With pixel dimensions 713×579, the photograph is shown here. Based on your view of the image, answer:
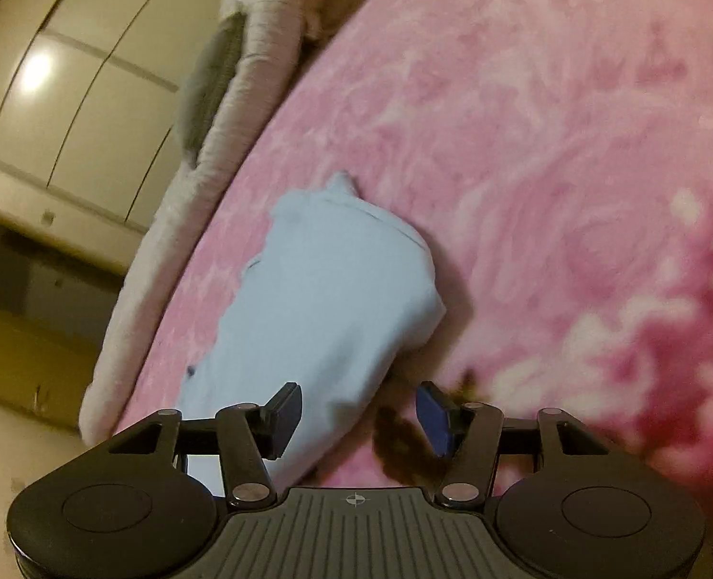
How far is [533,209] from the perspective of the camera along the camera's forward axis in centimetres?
12.9

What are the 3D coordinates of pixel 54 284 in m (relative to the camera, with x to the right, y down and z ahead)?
(-2.696, -0.086, 2.303)

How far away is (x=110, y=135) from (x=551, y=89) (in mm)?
2431

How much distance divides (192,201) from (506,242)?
2.477 ft

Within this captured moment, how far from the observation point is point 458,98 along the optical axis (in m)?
0.203

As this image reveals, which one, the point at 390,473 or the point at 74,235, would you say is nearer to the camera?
the point at 390,473

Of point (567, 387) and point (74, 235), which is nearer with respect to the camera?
point (567, 387)

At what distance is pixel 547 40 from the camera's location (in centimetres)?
14.9

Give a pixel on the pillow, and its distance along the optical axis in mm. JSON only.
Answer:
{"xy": [213, 74], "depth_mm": 664}

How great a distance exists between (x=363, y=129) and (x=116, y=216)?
2331mm

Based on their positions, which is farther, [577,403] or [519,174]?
[519,174]

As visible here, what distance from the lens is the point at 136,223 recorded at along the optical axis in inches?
80.19

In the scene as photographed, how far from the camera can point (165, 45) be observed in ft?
5.128

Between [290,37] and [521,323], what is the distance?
780 mm

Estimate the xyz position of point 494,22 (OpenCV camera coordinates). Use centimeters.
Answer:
(10.8, -21.1, 20.3)

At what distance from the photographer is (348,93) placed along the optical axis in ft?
1.312

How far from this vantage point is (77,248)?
1.912 meters

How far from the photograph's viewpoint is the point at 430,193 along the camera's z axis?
188 millimetres

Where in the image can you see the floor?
(22, 356)

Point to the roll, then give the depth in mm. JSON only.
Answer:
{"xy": [242, 93], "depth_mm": 650}
